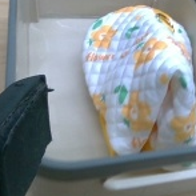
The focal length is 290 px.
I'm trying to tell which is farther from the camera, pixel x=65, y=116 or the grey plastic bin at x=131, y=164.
pixel x=65, y=116

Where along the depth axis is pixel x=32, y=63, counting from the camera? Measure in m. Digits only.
0.314

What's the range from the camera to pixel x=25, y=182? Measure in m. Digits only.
0.082

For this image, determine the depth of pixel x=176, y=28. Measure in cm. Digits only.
29.3

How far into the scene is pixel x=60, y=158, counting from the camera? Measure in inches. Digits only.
9.7

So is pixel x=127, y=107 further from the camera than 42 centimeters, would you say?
No

